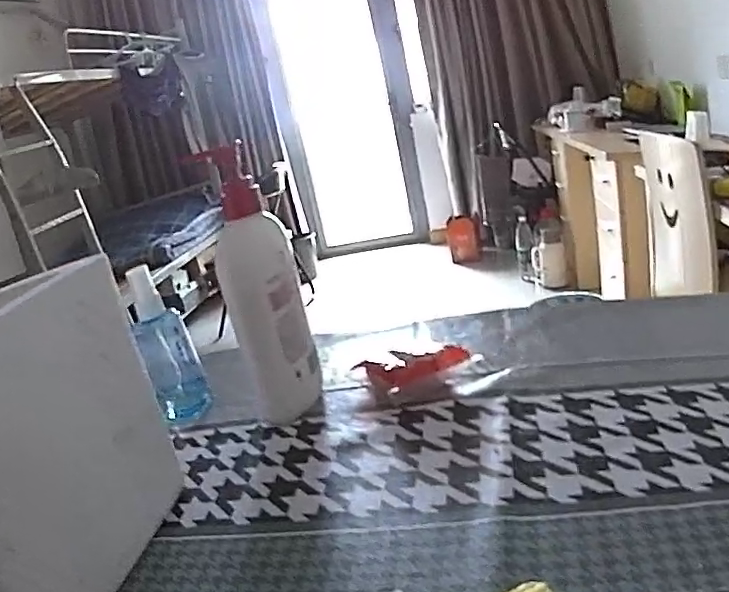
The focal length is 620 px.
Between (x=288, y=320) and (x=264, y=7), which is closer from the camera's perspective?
(x=288, y=320)

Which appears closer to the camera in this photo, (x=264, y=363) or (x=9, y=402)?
(x=9, y=402)

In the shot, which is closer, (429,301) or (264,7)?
(429,301)

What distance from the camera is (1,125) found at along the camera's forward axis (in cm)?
245.5

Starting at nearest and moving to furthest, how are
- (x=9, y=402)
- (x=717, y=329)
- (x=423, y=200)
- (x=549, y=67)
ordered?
(x=9, y=402) < (x=717, y=329) < (x=549, y=67) < (x=423, y=200)

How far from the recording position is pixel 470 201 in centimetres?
374.9

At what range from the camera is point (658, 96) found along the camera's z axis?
2.660m

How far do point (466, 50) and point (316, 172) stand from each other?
1262mm

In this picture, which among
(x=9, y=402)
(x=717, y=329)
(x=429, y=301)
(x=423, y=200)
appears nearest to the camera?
(x=9, y=402)

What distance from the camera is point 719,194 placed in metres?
0.912

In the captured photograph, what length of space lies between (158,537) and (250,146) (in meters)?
3.734

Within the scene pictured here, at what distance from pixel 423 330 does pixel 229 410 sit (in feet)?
0.598

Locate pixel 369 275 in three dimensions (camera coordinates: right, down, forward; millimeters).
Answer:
(28, -119, 3561)

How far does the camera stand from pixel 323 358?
0.531m

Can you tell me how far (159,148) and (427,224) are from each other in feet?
6.142

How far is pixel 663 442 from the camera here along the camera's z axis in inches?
12.33

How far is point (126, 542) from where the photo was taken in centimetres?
30.4

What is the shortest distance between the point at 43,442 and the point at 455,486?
217mm

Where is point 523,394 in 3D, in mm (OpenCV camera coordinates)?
(106, 64, 397)

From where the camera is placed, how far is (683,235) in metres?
1.041

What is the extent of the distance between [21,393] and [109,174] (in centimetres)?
423.8

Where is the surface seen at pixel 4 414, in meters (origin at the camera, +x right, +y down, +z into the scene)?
(-0.164, 0.042, 0.241)

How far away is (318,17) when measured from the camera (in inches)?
148.30
